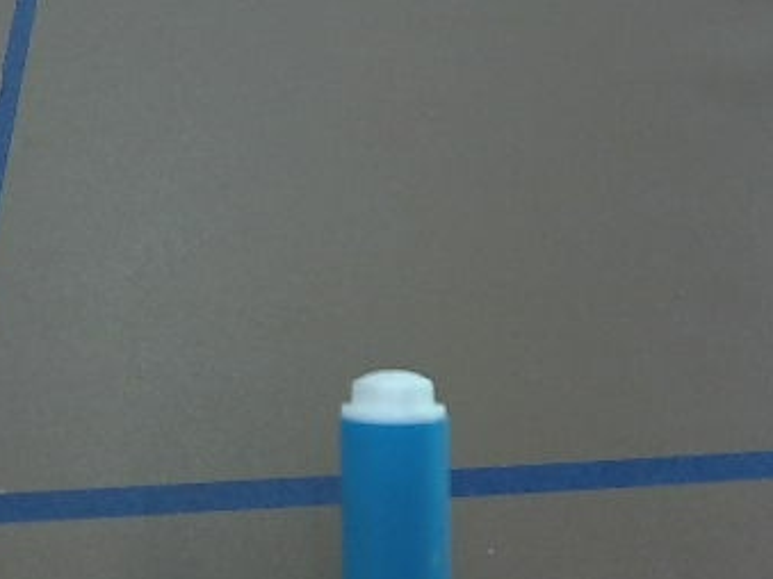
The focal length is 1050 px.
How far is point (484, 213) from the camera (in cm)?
42.6
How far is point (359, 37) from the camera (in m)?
0.515
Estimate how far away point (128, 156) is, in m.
0.443
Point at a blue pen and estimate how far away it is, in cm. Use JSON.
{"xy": [393, 422], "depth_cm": 21.7}
